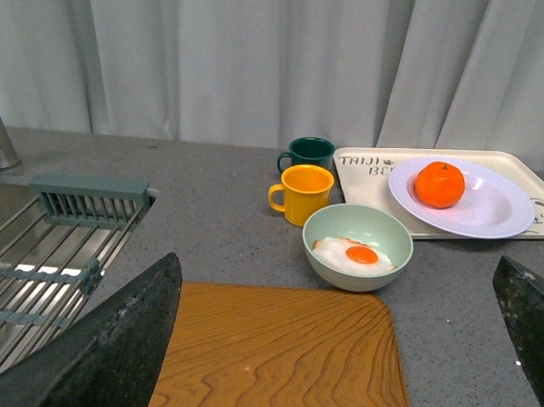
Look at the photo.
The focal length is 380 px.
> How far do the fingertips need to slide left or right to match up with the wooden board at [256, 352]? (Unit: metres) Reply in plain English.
It's 0.05 meters left.
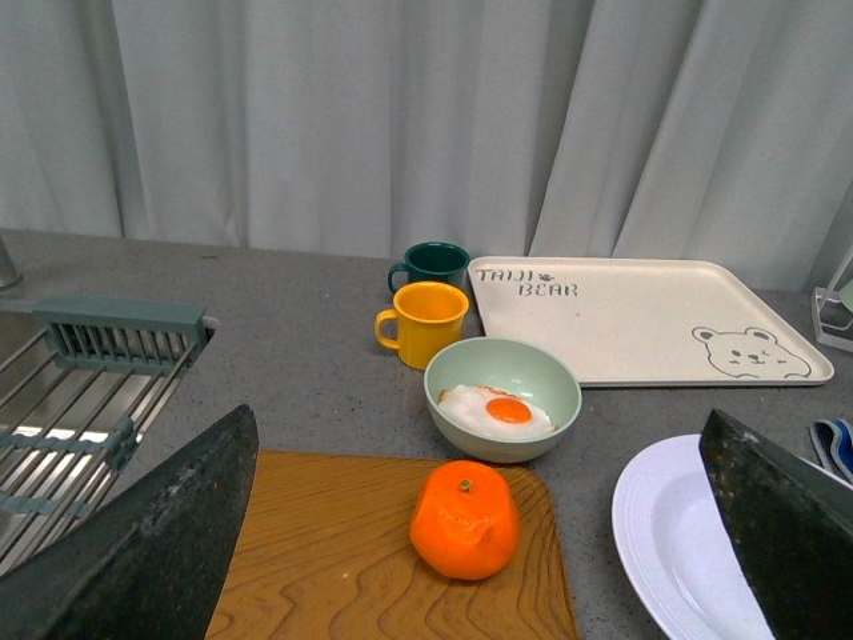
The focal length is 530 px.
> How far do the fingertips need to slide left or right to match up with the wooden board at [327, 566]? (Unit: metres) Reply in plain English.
It's 0.08 meters left.
